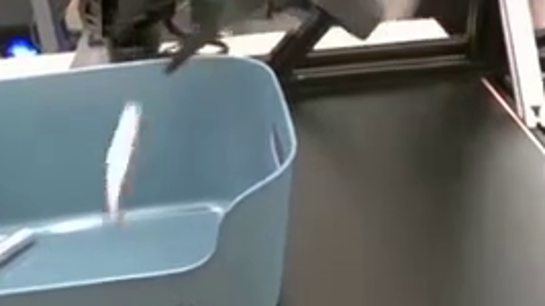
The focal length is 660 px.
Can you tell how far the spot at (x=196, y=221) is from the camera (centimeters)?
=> 54.2 centimeters
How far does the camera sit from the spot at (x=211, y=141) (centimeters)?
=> 53.6 centimeters
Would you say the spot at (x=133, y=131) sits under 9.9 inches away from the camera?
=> no
